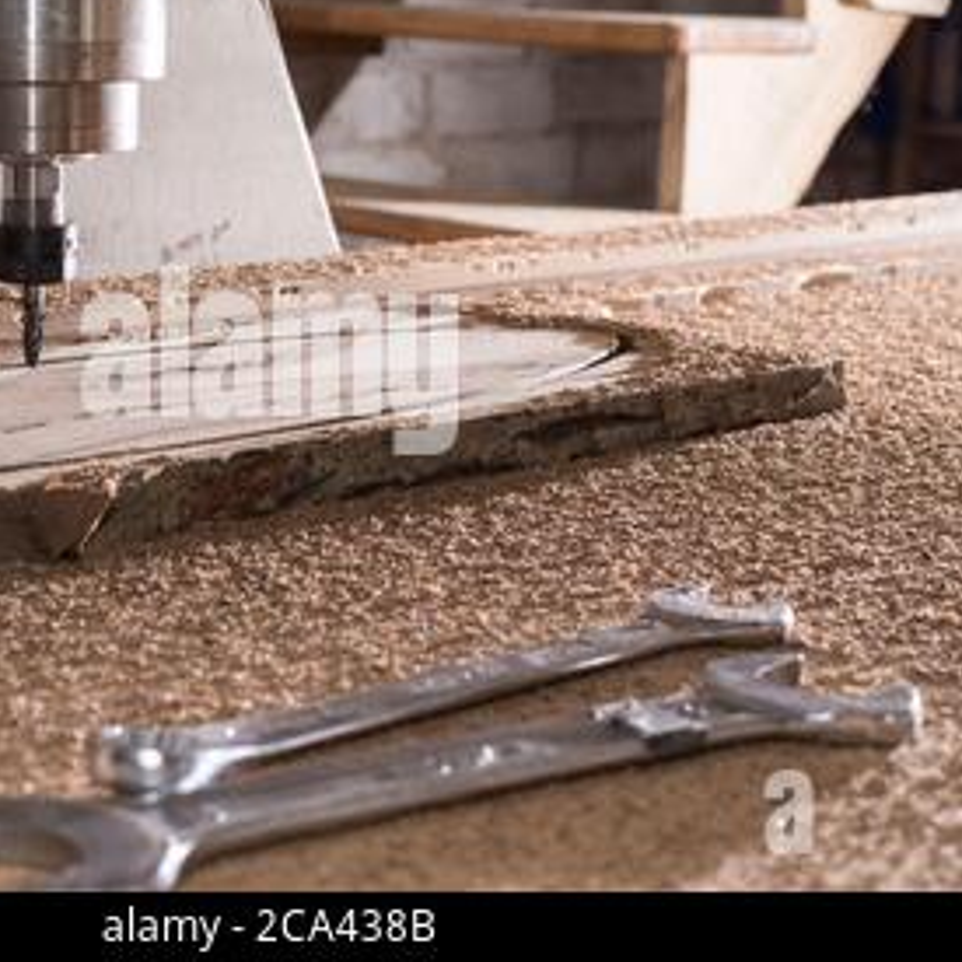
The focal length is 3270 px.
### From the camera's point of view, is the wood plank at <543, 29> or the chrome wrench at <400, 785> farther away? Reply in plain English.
The wood plank, I'd say.

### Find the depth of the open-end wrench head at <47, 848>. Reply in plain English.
About 72.0 cm.

